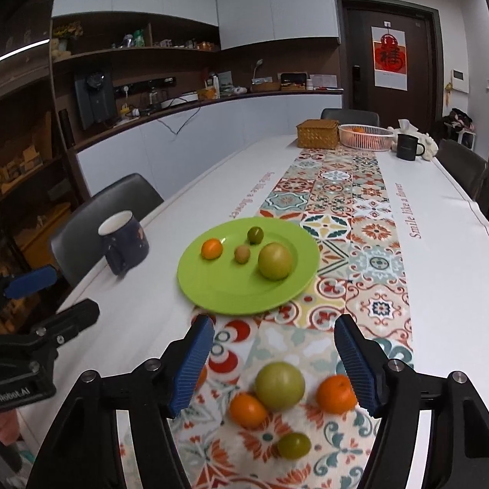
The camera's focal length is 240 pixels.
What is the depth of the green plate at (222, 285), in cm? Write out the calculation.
Actual span ≈ 21.2 cm
Opposite edges: (181, 288), (316, 243)
Span in the image = √((316 − 181)² + (288 − 243)²) = 142 px
Depth = focal length × actual span / span in the image = 240 × 21.2 / 142 = 35.8 cm
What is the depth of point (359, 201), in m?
0.51
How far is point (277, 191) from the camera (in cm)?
57.3
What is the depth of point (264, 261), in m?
0.32
